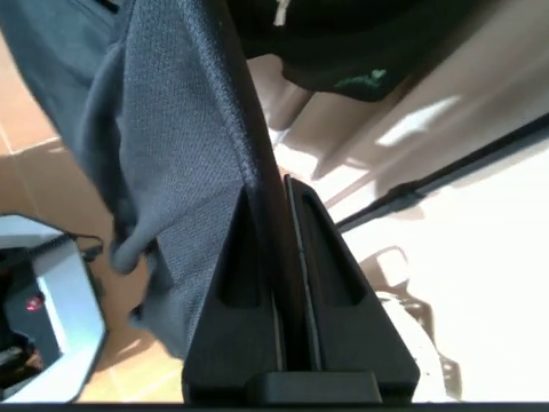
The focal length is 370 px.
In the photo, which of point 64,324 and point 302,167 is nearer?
point 64,324

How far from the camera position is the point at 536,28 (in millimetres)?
517

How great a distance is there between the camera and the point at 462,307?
88.3 cm

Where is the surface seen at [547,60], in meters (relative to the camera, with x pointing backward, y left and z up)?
(-0.535, -0.378, 0.203)

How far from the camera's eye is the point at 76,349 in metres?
0.797

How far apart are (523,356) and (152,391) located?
3.007ft

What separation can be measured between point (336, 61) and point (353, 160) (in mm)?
382

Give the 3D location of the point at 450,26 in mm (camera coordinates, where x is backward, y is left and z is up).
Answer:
(-554, -256, 262)

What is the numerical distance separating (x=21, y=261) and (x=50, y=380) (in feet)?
0.892

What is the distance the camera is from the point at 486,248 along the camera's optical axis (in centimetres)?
76.1

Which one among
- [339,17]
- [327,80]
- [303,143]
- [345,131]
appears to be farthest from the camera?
[303,143]

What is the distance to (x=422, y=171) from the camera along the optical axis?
805 millimetres

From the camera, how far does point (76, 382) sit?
2.571ft

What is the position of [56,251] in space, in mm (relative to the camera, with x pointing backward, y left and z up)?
(-824, 512, -106)

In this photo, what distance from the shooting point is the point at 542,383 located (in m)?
0.770

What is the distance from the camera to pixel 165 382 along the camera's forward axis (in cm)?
103.9

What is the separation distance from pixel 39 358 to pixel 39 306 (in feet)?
0.401

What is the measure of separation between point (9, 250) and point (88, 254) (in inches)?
6.64

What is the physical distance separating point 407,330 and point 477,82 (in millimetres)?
627

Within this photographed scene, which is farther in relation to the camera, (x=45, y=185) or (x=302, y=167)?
(x=302, y=167)

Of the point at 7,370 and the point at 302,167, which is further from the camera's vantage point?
the point at 302,167

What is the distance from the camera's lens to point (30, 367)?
826 millimetres

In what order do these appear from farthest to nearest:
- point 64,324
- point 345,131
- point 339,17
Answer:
point 345,131
point 64,324
point 339,17
